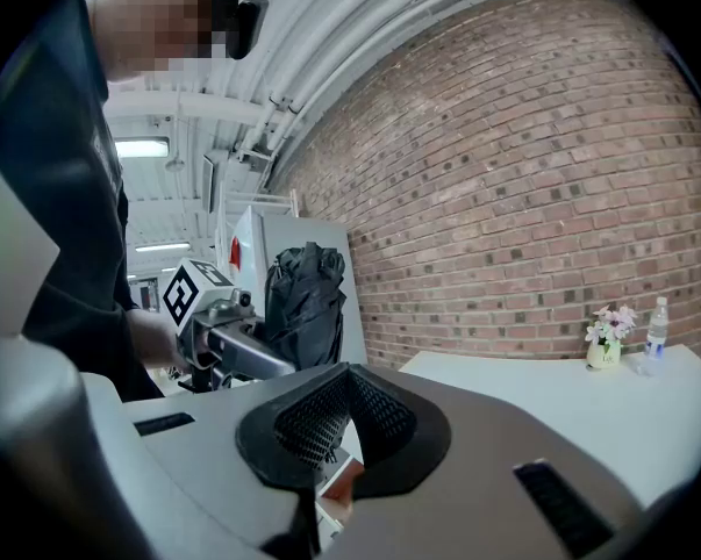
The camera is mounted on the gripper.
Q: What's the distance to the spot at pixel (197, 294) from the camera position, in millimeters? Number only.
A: 151
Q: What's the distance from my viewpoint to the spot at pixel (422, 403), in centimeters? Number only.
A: 6.2
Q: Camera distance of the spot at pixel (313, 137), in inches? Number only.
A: 49.4
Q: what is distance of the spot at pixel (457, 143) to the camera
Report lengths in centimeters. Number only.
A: 55.0
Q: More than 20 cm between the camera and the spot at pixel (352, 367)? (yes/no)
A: No.
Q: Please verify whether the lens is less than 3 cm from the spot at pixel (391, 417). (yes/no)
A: No.
